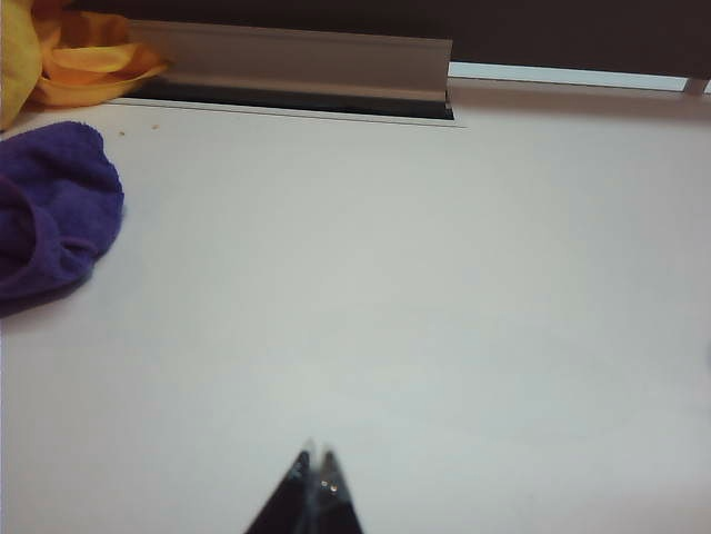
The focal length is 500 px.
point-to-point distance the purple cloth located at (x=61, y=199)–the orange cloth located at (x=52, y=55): 27.0 cm
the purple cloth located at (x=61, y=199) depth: 30.5 cm
